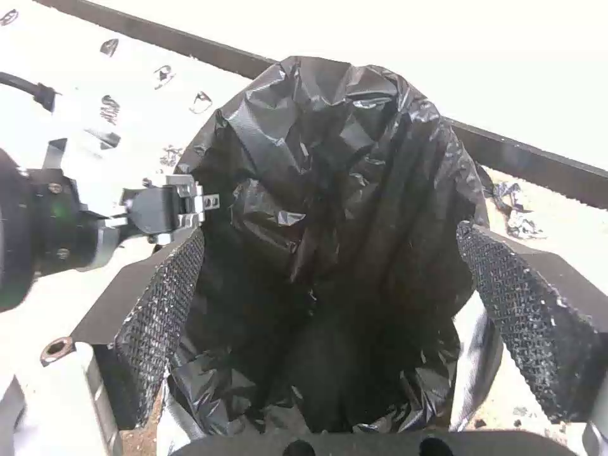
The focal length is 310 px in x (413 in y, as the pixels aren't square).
Query: Who's closer to the camera, the point at x=97, y=54 or the point at x=242, y=59?
Result: the point at x=242, y=59
Query: If I'm looking through this camera, how far away is the point at x=99, y=95 (metres)?
Result: approximately 0.765 metres
Query: How far is the point at x=109, y=107 from where the picture was taken (metres)?
Result: approximately 0.743 metres
Query: Is the point at x=130, y=126 less than 0.5 metres out from the lens? True or false?
Result: false
